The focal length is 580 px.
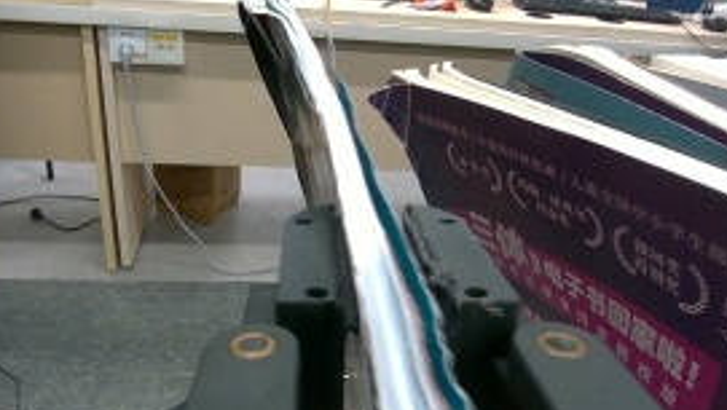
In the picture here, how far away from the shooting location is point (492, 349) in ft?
0.26

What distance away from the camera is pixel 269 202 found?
2032mm

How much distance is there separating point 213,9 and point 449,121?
1.22 metres

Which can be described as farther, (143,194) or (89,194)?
(89,194)

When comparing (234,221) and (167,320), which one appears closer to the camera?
(167,320)

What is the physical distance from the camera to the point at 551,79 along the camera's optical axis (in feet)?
0.68

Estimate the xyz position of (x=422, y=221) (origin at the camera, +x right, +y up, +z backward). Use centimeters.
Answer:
(1.0, -0.3, -10.0)

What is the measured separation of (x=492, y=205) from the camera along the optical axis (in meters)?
0.21

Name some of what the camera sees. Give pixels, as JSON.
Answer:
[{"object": "end book", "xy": [347, 223]}]

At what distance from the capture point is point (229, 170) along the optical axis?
6.222 ft

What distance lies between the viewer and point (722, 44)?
1506 millimetres

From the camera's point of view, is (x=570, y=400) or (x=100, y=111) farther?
(x=100, y=111)

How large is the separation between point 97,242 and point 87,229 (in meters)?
0.08

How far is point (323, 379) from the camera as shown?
81 mm

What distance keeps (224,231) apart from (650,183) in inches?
69.30

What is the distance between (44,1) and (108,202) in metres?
0.51

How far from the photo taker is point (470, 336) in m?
0.08

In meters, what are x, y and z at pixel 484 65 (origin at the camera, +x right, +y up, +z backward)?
(0.294, 0.343, -1.460)
